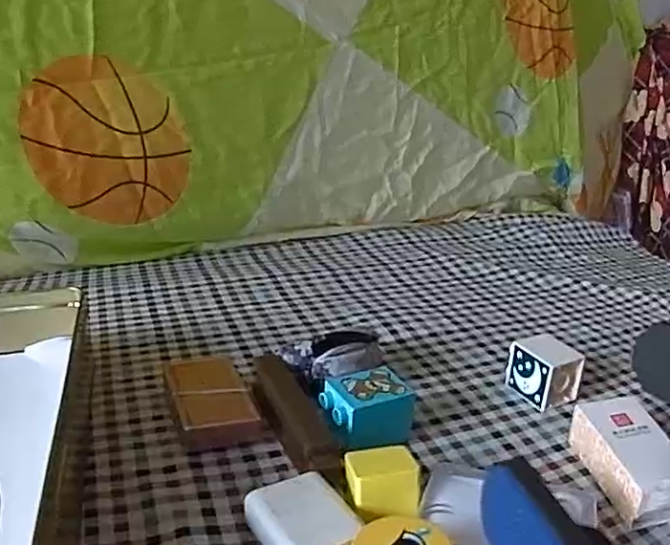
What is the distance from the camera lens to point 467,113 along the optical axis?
2.175 ft

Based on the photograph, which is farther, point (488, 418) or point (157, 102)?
point (157, 102)

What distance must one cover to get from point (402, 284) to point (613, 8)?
62.2 cm

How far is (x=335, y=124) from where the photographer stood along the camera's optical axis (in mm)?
586

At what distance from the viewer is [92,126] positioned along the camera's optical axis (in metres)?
0.467

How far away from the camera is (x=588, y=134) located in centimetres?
81.1

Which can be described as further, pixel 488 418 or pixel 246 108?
pixel 246 108

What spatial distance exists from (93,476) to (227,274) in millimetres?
287

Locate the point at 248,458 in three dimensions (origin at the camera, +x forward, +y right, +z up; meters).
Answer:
(0.287, -0.043, -0.095)

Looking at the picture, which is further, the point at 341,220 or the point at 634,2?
the point at 634,2

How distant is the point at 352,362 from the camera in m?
0.333

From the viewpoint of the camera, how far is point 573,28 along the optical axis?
720mm

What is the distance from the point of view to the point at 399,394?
0.968ft

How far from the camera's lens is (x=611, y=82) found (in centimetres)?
81.2

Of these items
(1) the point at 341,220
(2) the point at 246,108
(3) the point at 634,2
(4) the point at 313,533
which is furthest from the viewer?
(3) the point at 634,2

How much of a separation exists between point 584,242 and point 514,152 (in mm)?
147

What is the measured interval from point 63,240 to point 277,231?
0.705 ft

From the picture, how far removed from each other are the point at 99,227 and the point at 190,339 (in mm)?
170

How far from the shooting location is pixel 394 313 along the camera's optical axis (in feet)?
1.500

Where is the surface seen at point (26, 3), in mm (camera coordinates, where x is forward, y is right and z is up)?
(403, -248, 232)

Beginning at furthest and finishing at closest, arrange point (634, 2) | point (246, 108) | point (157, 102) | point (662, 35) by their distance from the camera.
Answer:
point (662, 35), point (634, 2), point (246, 108), point (157, 102)

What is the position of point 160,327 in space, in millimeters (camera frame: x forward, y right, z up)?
(427, -132, -42)

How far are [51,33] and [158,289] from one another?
24.4cm
